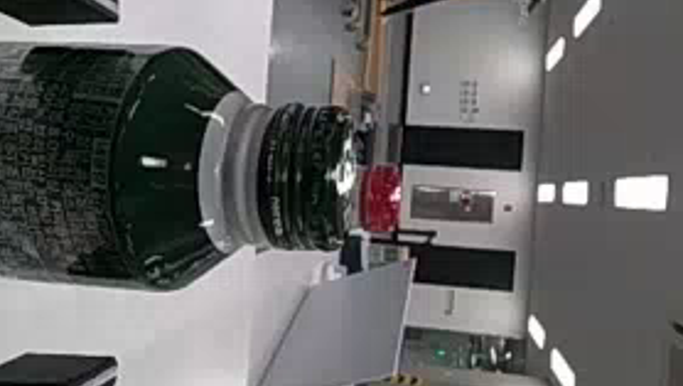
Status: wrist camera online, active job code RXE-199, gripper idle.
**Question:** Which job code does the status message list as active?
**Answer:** RXE-199

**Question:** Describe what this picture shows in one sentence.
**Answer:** A dark bottle with a ridged, screw-top style neck appears sideways in the foreground of a bright indoor room, with a red object, dark panels on a pale wall and ceiling lights behind it.

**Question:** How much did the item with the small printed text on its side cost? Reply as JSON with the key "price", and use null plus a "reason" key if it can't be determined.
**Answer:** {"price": null, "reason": "The photo can't tell us what it cost."}

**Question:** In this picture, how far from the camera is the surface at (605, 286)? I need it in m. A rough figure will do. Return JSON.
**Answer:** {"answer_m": 5.6}

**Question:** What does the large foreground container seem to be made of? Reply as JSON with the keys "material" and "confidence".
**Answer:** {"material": "metal, probably aluminium", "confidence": "medium"}

